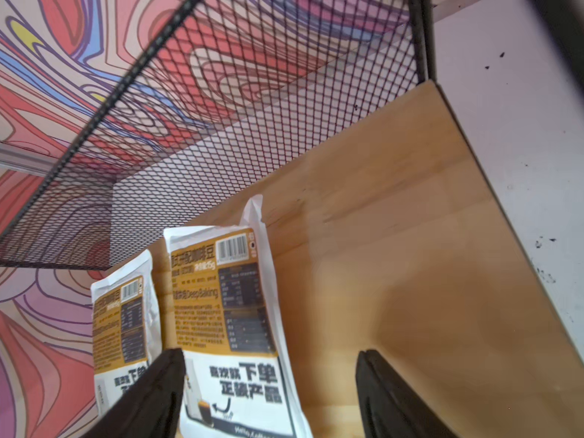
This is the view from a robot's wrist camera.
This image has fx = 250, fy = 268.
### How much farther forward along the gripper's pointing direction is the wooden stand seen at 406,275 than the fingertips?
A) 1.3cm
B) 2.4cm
B

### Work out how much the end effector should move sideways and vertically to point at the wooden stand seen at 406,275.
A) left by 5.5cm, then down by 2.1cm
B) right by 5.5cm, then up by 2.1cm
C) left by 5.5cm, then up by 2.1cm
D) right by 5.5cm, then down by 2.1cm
B

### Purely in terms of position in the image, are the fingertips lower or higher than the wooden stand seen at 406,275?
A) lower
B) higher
A

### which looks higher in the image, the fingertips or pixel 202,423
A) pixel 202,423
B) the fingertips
B

